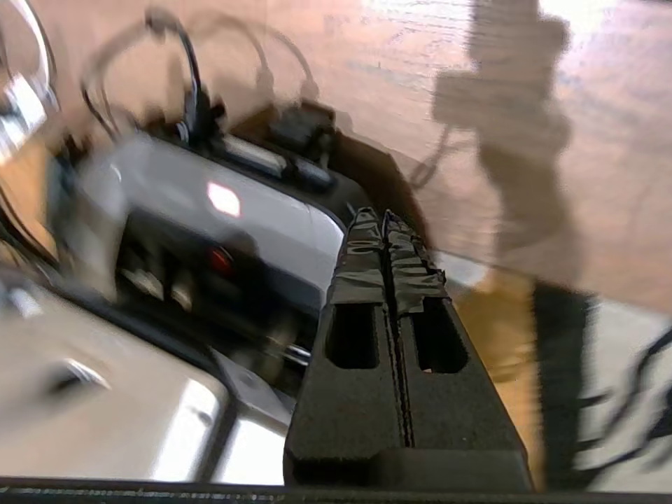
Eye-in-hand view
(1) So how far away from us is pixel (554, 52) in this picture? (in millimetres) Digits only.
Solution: 508
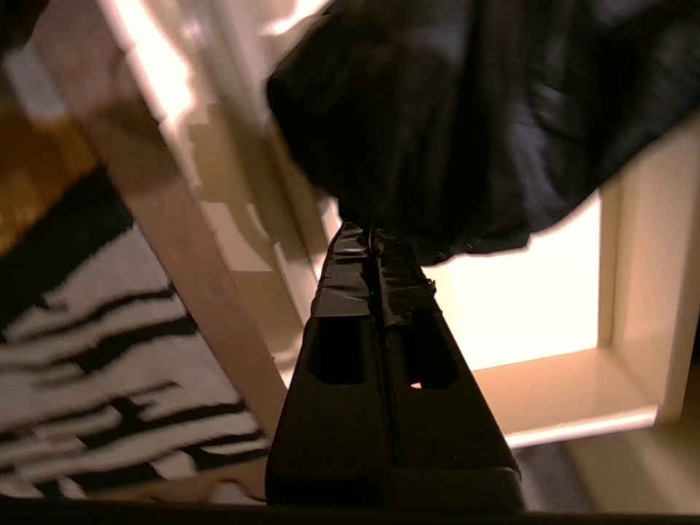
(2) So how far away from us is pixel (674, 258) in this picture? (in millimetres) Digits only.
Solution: 243
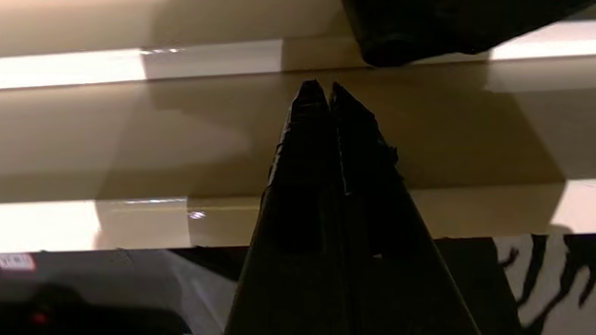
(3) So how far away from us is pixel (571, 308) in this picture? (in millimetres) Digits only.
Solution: 825
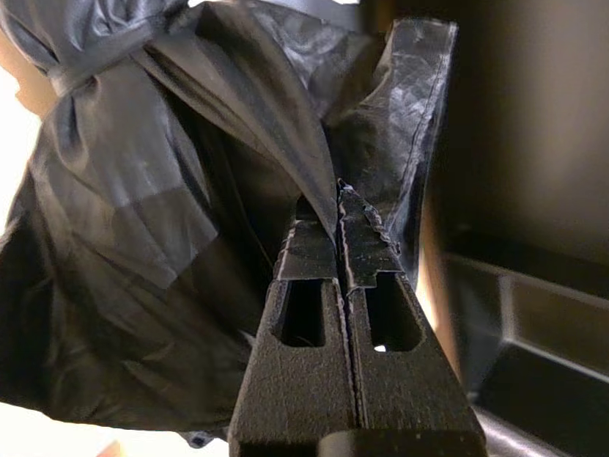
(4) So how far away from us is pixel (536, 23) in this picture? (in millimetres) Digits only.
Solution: 350
